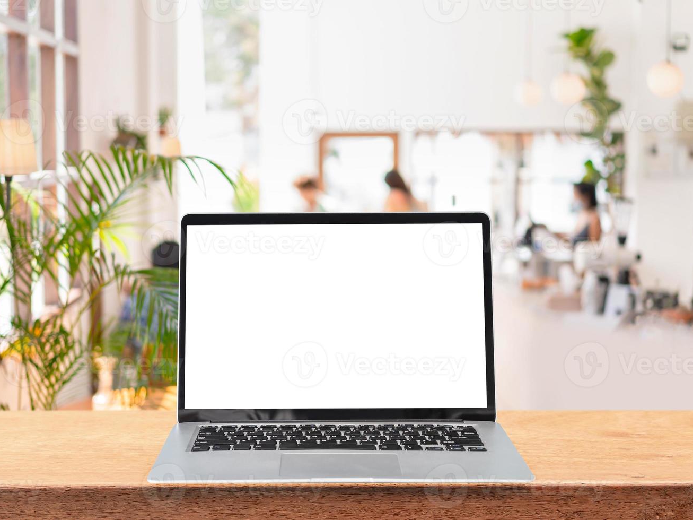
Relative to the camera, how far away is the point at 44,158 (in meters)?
3.31

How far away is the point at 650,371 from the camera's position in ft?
9.02

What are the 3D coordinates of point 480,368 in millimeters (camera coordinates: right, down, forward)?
(191, 154, 1039)

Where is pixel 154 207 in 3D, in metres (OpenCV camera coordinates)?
(-1.41, -0.38, 5.36)

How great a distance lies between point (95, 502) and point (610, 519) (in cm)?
57

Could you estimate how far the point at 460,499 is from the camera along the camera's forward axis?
81 cm

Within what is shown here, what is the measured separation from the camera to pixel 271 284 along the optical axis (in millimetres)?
1069

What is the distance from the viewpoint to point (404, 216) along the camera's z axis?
107 centimetres

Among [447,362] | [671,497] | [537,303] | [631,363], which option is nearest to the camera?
[671,497]

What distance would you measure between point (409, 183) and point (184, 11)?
2.66 metres

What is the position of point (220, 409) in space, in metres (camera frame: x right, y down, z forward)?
(-0.18, 0.21, 1.03)

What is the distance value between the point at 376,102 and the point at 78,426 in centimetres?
642

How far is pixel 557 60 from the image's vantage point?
710 centimetres

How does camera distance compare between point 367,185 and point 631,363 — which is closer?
point 631,363

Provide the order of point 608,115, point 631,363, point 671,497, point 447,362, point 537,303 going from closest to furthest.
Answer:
point 671,497
point 447,362
point 631,363
point 537,303
point 608,115

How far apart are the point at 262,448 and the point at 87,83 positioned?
3451 millimetres

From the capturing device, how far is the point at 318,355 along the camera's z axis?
105cm

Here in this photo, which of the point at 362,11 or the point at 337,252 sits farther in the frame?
the point at 362,11

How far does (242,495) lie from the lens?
2.64 ft

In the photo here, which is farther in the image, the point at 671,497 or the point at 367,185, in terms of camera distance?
the point at 367,185

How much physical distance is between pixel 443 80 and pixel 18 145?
219 inches

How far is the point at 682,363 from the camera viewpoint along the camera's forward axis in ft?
9.03

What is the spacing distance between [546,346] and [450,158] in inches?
170
